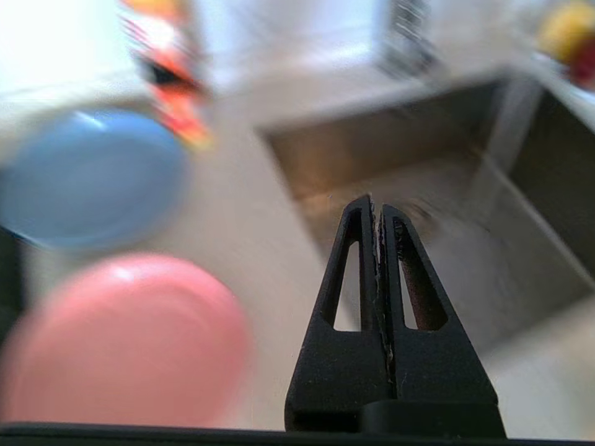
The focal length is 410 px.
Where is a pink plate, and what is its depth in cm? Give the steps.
Pixel: (126, 355)
Edge pixels: (9, 337), (250, 342)
Size in pixels = √((250 − 9)² + (342 − 337)²) = 241 px
Actual size ≈ 22.8 cm
Depth = focal length × actual size ÷ size in pixels = 410 × 22.8 ÷ 241 = 38.8 cm
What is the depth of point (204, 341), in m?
0.40
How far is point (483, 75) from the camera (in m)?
0.71
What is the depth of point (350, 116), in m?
0.65
